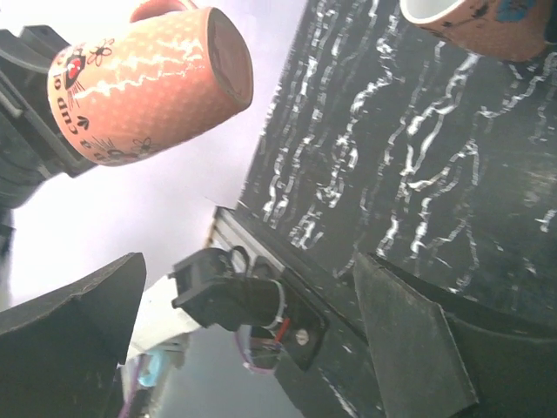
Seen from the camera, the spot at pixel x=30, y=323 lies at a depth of 0.075 m.
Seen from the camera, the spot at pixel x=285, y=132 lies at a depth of 0.622 m.
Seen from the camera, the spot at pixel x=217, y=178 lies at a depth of 0.762 m.
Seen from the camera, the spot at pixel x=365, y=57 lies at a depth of 0.490 m.
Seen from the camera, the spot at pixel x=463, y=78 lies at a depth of 0.359 m.
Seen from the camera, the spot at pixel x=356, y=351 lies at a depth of 0.392 m.
